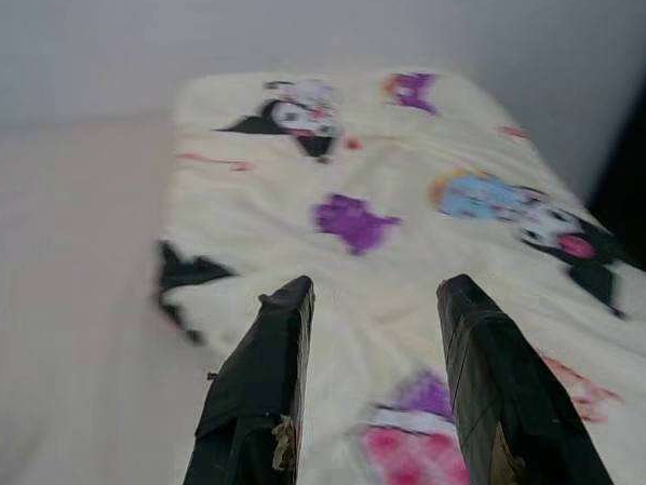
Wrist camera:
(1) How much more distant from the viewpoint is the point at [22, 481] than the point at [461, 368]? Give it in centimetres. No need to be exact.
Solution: 30 centimeters
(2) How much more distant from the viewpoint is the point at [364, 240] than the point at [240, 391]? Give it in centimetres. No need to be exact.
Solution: 48 centimeters
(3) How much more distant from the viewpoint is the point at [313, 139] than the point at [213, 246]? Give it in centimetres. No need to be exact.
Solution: 20 centimeters
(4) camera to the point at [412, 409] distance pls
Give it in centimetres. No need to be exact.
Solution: 35 centimeters
